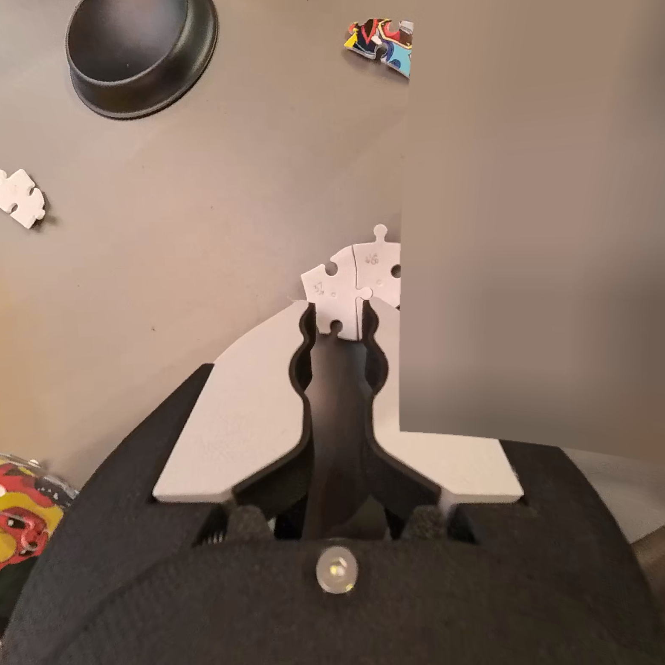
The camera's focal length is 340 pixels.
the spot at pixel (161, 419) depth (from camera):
7.8 cm
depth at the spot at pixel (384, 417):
7.7 cm
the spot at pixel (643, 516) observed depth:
11.8 cm
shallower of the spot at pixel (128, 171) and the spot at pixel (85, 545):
the spot at pixel (85, 545)
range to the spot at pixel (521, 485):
6.3 cm
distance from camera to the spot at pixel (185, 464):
6.8 cm
